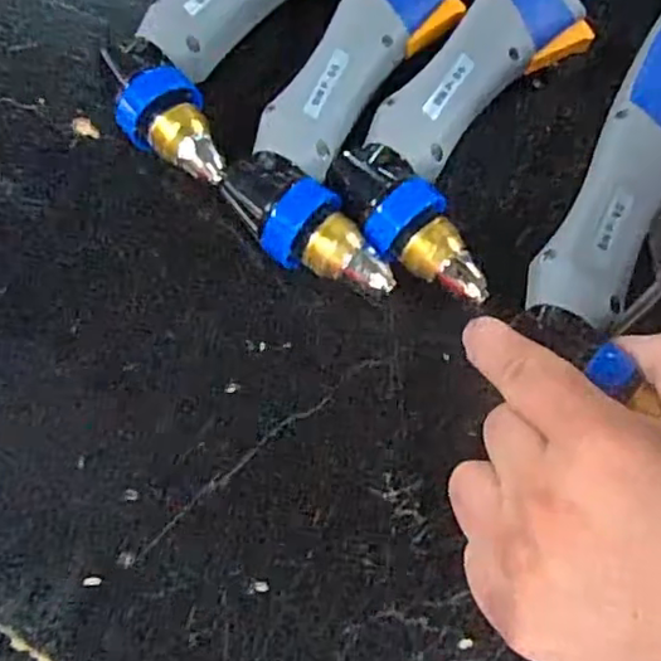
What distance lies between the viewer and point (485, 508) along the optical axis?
0.842 feet

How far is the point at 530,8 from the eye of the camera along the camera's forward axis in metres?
0.334

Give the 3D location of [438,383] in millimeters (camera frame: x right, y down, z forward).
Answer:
(43, 21, 301)

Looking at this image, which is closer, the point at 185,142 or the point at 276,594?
the point at 276,594

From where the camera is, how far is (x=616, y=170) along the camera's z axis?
0.306m

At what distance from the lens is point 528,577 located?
23.5 centimetres

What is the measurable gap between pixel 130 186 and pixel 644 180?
0.718ft

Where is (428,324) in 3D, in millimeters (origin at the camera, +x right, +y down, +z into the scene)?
(40, -3, 307)

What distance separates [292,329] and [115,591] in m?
0.118

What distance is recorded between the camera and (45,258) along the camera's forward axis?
0.312 metres

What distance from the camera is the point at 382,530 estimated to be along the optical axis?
0.925ft

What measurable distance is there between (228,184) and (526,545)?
0.178 metres

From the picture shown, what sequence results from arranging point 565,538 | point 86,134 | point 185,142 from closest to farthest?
1. point 565,538
2. point 185,142
3. point 86,134

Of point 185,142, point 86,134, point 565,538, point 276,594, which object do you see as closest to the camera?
point 565,538

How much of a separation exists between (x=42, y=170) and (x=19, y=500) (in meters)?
0.144

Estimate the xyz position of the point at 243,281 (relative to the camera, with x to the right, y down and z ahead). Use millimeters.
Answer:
(-37, -21, 313)

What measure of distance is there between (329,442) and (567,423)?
0.310ft

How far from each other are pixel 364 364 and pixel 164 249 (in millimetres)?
99

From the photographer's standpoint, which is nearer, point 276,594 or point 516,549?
point 516,549

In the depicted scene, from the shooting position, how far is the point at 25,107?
34.0 cm

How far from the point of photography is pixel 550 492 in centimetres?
23.0

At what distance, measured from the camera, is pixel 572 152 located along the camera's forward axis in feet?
1.112
